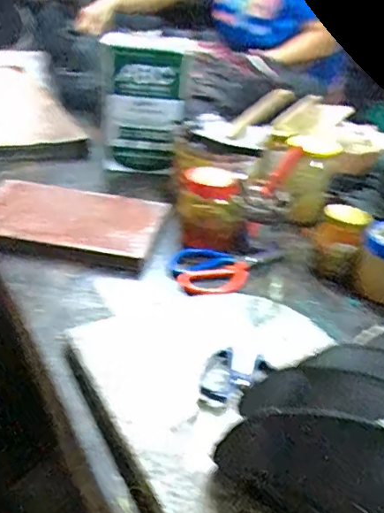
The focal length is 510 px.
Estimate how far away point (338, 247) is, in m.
0.689
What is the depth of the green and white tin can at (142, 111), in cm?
95.3
